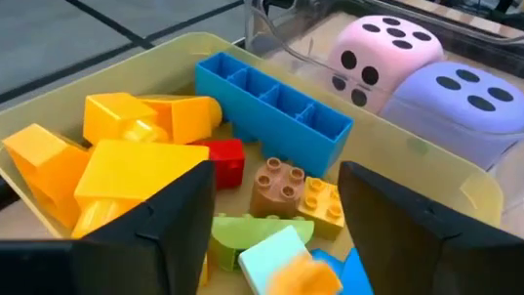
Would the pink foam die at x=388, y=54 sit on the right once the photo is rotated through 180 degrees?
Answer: No
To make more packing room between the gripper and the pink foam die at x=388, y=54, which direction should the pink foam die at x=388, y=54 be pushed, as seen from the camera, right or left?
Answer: Right
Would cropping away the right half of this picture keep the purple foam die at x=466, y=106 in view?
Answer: No
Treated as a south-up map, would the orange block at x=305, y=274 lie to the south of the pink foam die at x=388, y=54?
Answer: No
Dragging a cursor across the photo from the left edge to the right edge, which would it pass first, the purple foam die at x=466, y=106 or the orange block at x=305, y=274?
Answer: The orange block
